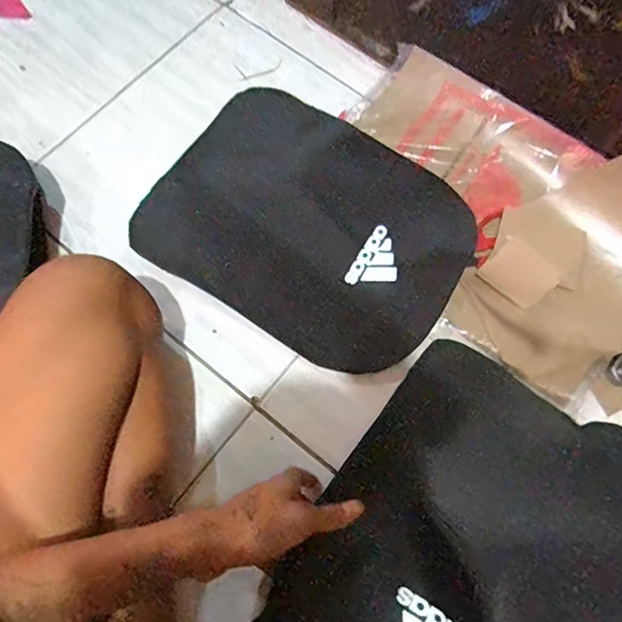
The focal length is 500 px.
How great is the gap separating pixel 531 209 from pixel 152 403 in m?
0.479

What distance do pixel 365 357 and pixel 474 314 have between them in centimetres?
13.1

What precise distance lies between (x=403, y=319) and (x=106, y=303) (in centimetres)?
30.8

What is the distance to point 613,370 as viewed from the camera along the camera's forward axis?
55.0 centimetres

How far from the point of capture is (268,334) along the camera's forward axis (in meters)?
0.564

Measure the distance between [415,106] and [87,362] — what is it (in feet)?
1.603

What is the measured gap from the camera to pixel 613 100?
521mm

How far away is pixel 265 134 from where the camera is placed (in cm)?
58.0

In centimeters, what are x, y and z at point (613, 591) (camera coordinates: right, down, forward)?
(29.2, 27.1, 48.0)

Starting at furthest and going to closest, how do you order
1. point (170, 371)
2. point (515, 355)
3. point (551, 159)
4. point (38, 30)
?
point (38, 30)
point (551, 159)
point (515, 355)
point (170, 371)

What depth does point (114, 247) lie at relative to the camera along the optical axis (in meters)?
0.565

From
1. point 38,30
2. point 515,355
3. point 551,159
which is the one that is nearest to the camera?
point 515,355

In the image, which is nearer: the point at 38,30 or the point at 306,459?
the point at 306,459

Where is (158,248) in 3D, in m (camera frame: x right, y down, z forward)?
(-0.171, -0.070, 0.558)

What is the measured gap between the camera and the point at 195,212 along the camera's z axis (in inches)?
22.31

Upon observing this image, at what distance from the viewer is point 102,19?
71.3 cm

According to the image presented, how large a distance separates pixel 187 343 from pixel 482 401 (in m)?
0.326

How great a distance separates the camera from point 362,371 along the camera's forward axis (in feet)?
1.805

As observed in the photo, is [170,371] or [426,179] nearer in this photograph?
[170,371]

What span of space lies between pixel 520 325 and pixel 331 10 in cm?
50.2

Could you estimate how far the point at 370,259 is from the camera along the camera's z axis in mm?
564

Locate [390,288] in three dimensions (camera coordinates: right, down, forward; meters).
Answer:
(0.089, -0.025, 0.556)

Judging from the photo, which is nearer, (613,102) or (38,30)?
(613,102)
